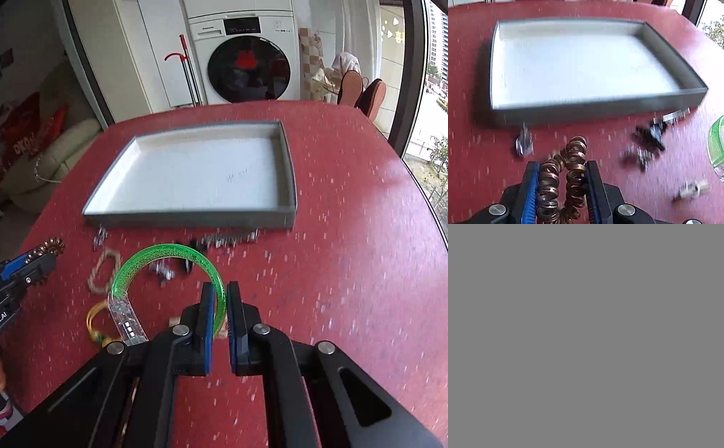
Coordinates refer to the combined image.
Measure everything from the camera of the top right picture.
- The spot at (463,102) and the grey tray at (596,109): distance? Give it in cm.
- About 17.2 cm apart.
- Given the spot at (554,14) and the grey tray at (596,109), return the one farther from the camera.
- It would be the spot at (554,14).
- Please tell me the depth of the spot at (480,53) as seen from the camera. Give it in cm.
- Roughly 33.9 cm from the viewpoint.
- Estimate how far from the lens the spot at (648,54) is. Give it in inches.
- 15.7 in, roughly.
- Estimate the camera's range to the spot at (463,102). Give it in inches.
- Depth: 10.3 in.
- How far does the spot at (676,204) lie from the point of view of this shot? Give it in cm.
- It's 21.1 cm away.
